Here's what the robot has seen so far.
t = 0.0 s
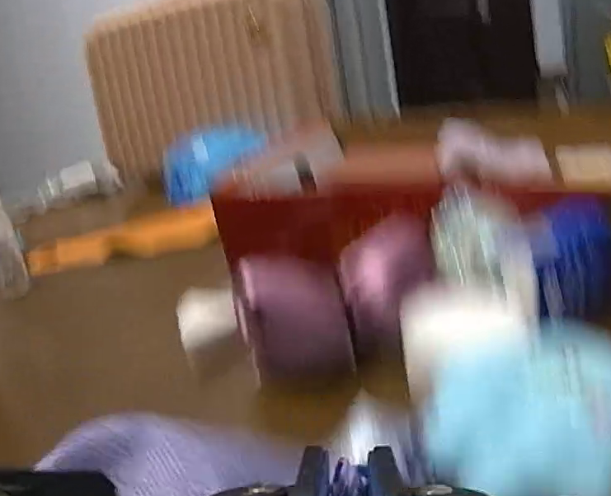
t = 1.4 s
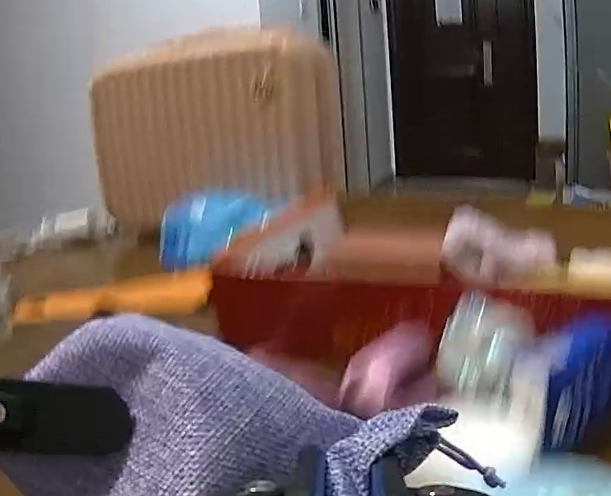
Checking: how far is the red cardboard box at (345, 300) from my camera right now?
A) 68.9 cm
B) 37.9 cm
B

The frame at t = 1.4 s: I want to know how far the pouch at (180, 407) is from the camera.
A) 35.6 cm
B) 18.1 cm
B

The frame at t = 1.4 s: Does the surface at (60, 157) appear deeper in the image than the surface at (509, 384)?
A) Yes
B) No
A

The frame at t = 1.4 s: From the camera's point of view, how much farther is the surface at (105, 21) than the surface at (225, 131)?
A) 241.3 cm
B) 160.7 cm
A

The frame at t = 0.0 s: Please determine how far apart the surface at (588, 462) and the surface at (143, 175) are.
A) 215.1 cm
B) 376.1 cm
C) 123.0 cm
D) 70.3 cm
D

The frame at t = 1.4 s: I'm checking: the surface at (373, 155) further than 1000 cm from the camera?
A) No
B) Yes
A

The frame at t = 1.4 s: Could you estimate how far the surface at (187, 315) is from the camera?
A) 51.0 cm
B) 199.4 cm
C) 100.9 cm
A

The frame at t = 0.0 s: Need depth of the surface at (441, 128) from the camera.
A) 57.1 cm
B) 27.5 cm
A

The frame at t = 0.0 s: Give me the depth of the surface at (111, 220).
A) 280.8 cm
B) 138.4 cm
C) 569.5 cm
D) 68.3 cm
D

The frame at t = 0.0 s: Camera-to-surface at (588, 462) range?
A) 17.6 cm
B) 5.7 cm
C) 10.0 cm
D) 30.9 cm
A

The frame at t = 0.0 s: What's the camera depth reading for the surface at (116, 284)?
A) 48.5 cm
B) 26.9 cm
A

